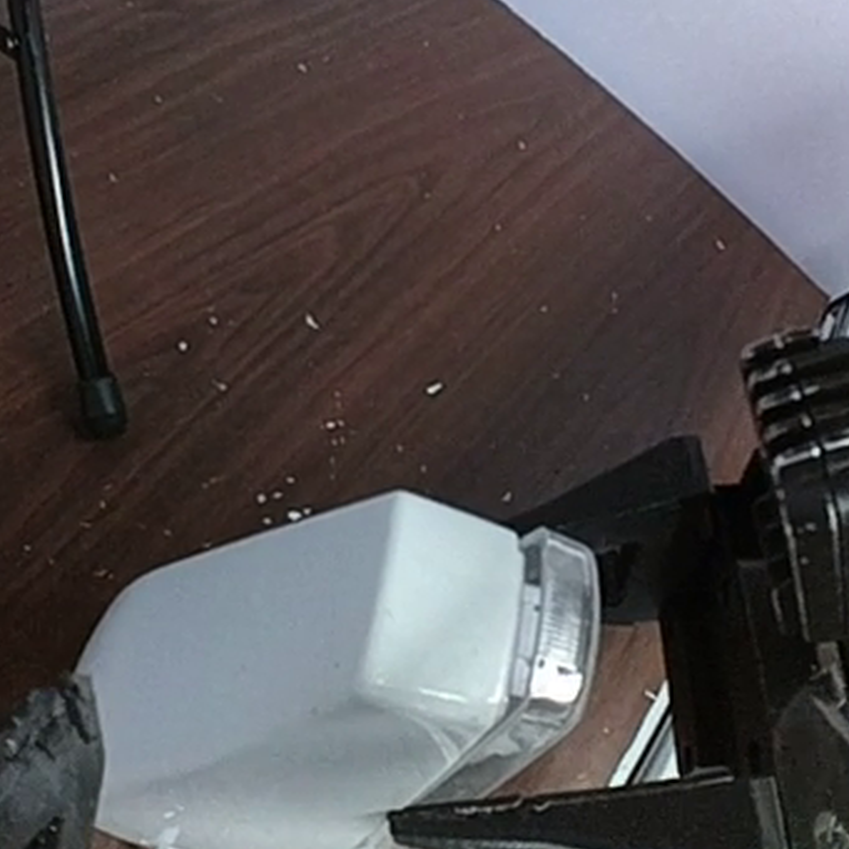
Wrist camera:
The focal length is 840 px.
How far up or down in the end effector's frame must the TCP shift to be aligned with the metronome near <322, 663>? down by 2.6 cm
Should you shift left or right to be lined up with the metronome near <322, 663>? left
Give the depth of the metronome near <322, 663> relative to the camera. about 13.7 cm
